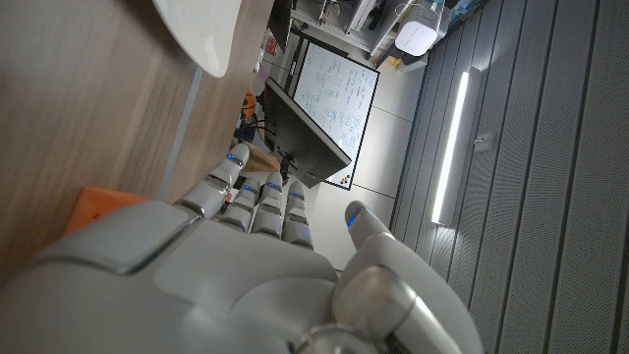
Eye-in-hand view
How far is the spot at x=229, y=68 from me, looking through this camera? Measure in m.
0.351 meters
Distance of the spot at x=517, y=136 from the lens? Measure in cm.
142.3 centimeters
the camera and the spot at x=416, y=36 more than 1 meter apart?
yes
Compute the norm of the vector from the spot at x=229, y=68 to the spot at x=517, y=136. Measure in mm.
1833 millimeters
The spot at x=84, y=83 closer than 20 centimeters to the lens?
yes
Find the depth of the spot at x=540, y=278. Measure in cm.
111.7 centimeters
